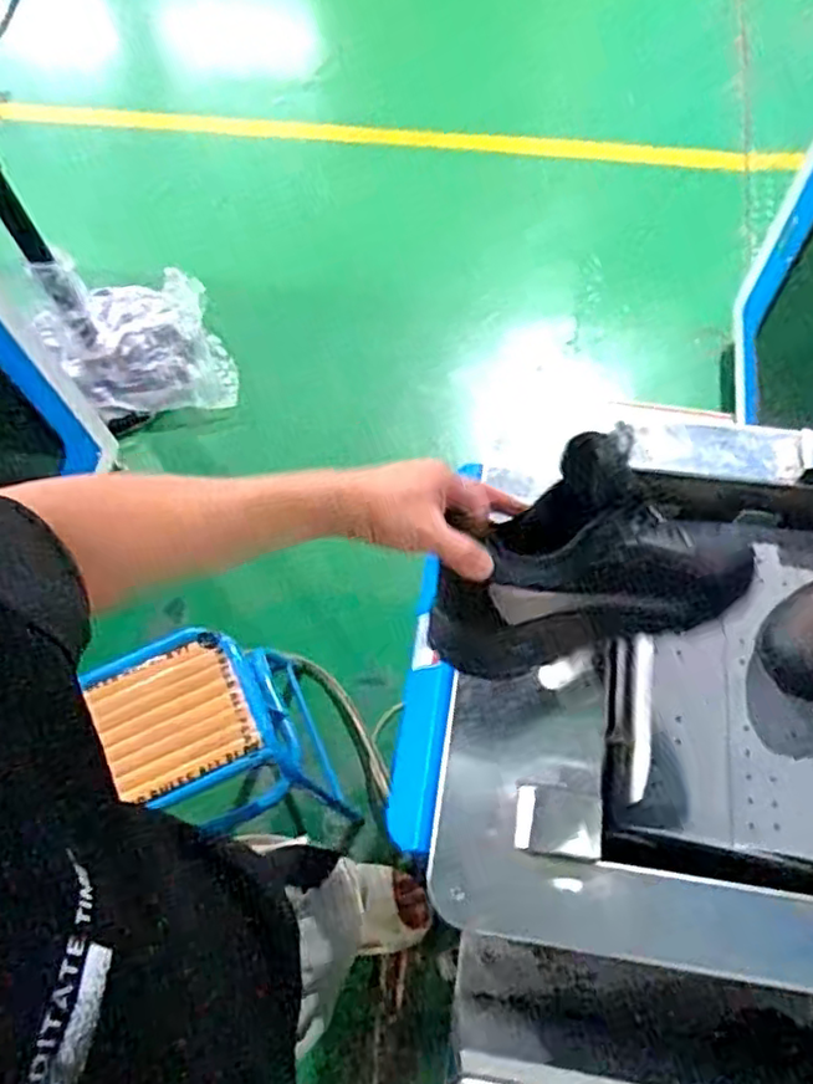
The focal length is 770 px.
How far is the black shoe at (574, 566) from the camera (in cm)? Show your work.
Opposite edges: (633, 440), (430, 644)
Real span parallel to the image plane ≈ 25.4 cm
Span in pixels = √((633 − 430)² + (644 − 440)²) = 288 px
Depth = focal length × real span ÷ span in pixels = 770 × 25.4 ÷ 288 = 67.9 cm
